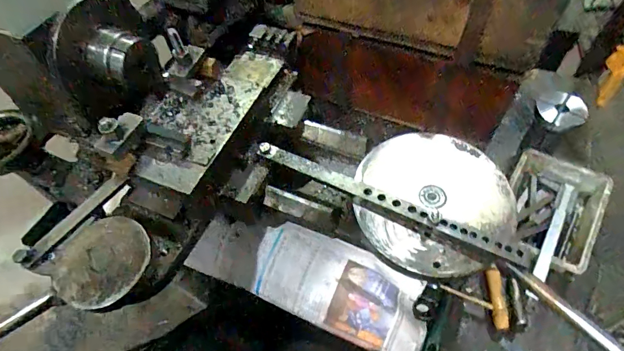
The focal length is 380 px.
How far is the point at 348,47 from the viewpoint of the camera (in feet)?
1.932

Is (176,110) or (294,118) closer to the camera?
(176,110)

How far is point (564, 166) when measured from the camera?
596 millimetres

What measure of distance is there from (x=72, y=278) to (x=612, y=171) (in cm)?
107.1

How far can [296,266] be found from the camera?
534 millimetres

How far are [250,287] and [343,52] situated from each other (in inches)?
15.12

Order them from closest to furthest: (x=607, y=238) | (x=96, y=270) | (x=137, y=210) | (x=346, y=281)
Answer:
(x=96, y=270) → (x=137, y=210) → (x=346, y=281) → (x=607, y=238)

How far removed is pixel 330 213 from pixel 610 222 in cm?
94.0

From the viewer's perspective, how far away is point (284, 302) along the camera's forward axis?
1.763ft

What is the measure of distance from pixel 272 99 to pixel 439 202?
24.9cm

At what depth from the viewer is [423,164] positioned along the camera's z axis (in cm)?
48.6

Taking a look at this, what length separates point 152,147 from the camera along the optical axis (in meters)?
0.438

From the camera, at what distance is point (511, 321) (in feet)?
1.624

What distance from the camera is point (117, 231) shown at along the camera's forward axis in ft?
1.374

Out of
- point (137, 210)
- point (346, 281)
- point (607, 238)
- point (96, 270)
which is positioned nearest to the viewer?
point (96, 270)

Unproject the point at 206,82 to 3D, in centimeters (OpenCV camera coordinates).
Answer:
(-13.5, -11.8, 49.0)

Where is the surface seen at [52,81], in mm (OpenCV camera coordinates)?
(-377, -136, 555)

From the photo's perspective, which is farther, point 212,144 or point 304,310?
point 304,310

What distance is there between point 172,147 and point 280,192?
139 mm

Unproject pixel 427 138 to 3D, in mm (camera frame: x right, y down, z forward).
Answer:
(150, -47, 498)

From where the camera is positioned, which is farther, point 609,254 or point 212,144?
point 609,254

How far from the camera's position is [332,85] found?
2.110 feet

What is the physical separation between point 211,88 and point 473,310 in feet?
1.471
